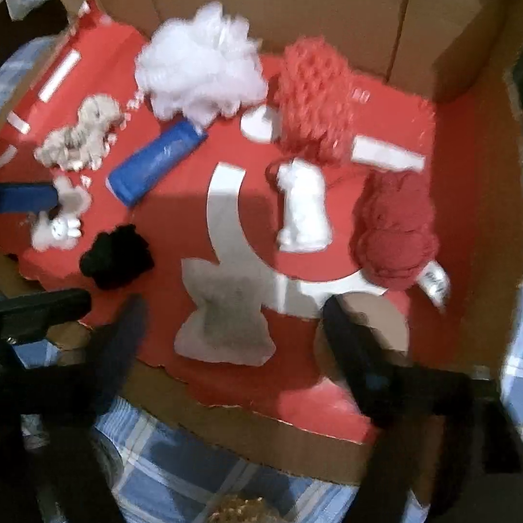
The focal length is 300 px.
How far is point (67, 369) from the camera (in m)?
0.07
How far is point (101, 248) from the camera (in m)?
0.16
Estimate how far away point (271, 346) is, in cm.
14.7
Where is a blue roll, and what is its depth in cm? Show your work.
Pixel: (142, 170)
Edge pixels: (115, 195), (192, 123)
Apparent size = sqrt((192 - 115)**2 + (195 - 123)**2) = 105 px
Physical size ~ 7.2 cm
Depth = focal length * physical size / apparent size = 300 * 7.2 / 105 = 20.6 cm
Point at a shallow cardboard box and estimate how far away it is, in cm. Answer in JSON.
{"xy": [421, 13], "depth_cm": 13.0}
